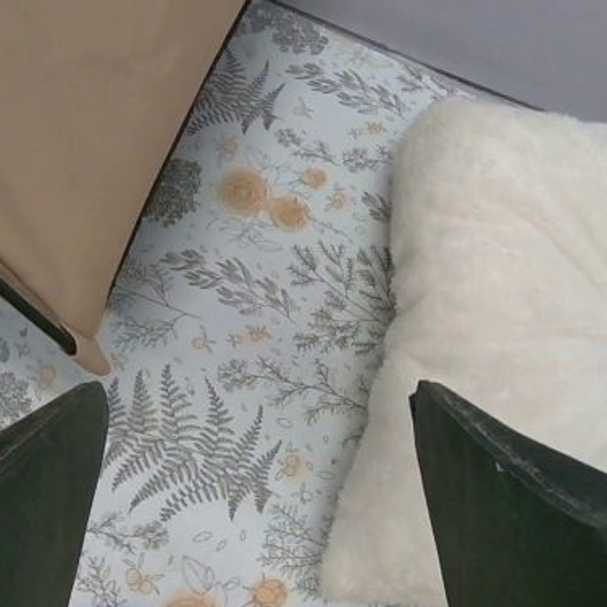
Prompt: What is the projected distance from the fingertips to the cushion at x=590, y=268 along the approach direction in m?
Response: 0.190m

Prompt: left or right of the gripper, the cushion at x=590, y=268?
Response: Right

